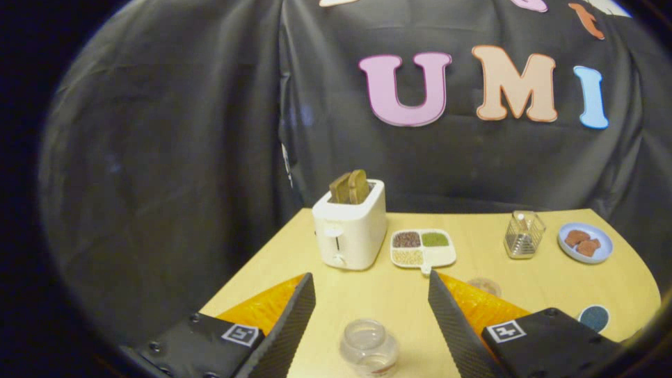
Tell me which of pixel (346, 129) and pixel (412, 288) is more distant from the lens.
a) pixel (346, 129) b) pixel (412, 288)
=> a)
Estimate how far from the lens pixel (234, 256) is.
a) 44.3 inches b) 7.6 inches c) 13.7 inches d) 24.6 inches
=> d)
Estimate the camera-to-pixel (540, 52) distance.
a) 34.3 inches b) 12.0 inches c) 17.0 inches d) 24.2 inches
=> c)
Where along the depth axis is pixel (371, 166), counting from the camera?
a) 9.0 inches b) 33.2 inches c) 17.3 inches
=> b)
